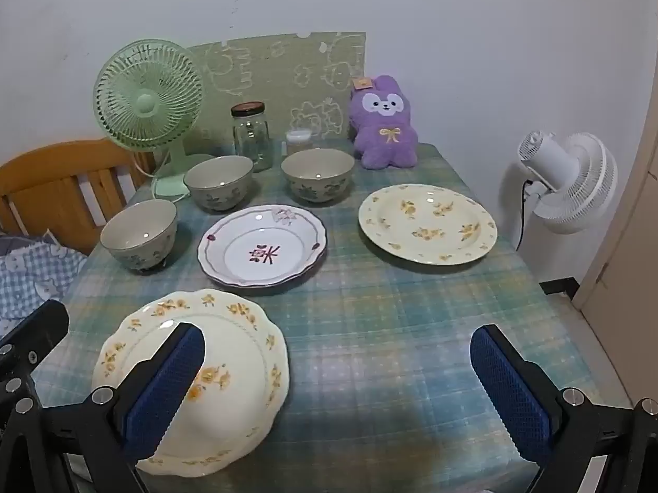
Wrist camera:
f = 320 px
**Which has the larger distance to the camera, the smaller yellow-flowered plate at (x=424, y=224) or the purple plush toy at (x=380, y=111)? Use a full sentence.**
Comparing how far the smaller yellow-flowered plate at (x=424, y=224) and the purple plush toy at (x=380, y=111) are from the camera, the farther is the purple plush toy.

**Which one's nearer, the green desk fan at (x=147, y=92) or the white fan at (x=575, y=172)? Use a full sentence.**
Comparing the green desk fan at (x=147, y=92) with the white fan at (x=575, y=172), the nearer to the camera is the green desk fan.

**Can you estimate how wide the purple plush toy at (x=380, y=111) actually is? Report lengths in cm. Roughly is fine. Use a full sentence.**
In reality, the purple plush toy at (x=380, y=111) is 12 centimeters wide.

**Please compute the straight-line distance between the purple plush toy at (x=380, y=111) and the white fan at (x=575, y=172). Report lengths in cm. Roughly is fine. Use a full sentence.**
The white fan at (x=575, y=172) lies at a distance from the purple plush toy at (x=380, y=111) of about 51 centimeters.

